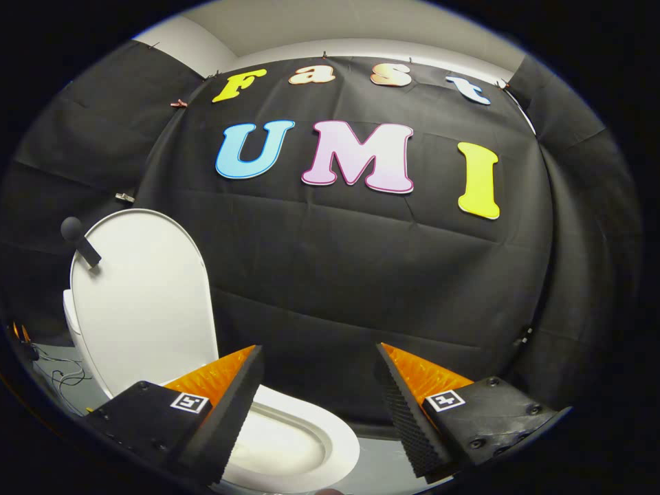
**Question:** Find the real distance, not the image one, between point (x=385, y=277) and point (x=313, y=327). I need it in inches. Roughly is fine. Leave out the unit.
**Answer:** 11

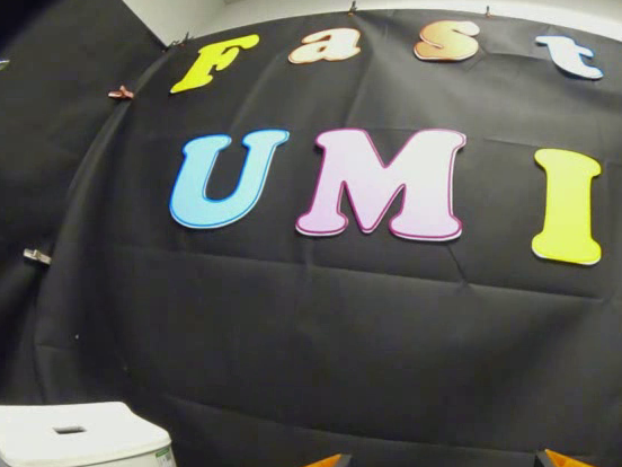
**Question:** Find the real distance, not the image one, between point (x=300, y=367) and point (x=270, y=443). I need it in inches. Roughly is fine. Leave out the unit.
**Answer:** 8

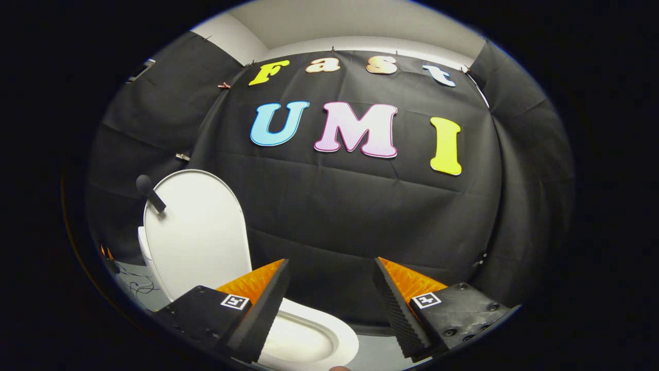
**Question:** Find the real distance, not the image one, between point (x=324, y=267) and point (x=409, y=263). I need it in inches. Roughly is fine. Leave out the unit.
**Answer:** 14

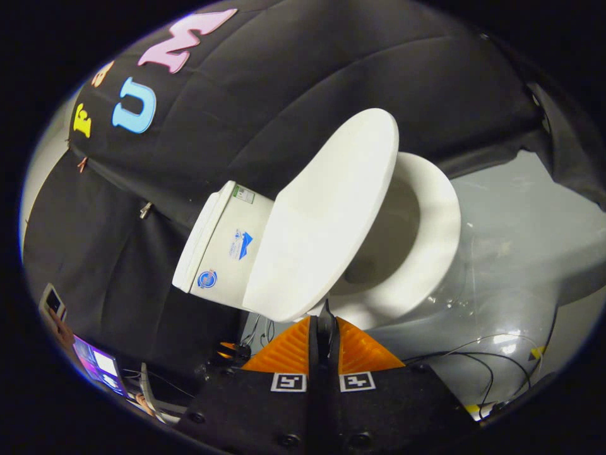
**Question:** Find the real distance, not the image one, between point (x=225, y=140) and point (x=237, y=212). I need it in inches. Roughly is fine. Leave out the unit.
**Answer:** 14

